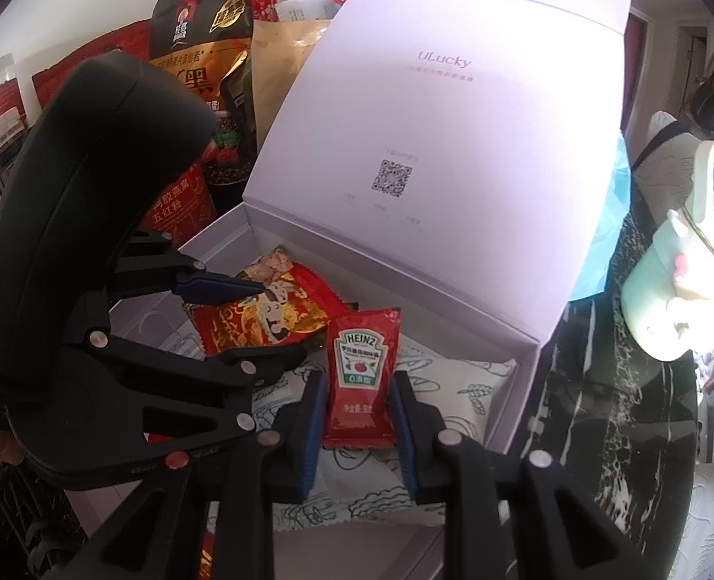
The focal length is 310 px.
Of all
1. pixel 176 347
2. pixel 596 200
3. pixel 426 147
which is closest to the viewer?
pixel 596 200

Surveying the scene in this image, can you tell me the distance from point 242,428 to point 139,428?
0.037 metres

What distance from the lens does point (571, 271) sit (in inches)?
4.82

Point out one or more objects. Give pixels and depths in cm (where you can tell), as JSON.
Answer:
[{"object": "red Heinz ketchup sachet", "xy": [361, 372], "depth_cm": 12.4}, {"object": "dark marble table", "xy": [607, 402], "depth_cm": 15.8}, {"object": "pale mug", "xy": [681, 288]}, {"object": "candy", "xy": [270, 317], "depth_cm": 15.9}]

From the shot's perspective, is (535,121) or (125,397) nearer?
(125,397)

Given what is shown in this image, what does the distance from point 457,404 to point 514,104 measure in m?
0.155

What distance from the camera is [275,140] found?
19.9 cm

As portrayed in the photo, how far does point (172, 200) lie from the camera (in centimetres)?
19.0

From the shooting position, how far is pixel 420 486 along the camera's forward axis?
0.201 feet

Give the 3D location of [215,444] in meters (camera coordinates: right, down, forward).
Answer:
(-0.044, 0.048, 0.079)

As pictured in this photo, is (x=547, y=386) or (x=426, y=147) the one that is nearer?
(x=426, y=147)

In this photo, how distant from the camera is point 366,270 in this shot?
0.181 m

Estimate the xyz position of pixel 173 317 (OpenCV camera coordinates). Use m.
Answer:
(-0.136, 0.020, 0.198)

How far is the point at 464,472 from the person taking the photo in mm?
60

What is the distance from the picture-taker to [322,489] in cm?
9.6

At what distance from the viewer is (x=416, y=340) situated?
193 mm

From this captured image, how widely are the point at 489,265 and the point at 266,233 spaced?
0.158m

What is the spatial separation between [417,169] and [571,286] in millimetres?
101
